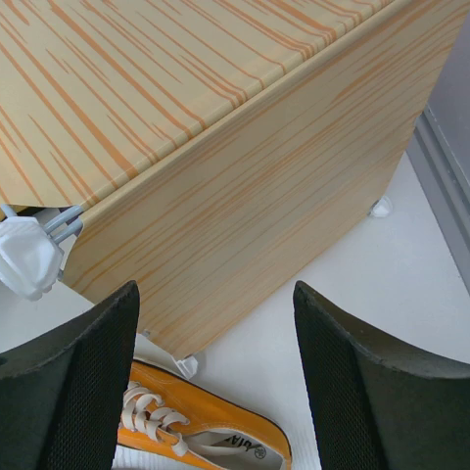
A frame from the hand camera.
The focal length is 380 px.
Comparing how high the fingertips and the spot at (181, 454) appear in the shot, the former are higher.
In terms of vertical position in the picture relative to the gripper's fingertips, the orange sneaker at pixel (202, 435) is further down.
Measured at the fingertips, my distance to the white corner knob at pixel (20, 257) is 7.2 cm.
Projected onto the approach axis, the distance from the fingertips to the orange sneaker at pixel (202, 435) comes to 0.9 cm.
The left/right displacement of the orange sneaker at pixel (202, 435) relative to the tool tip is 1.3 cm left.
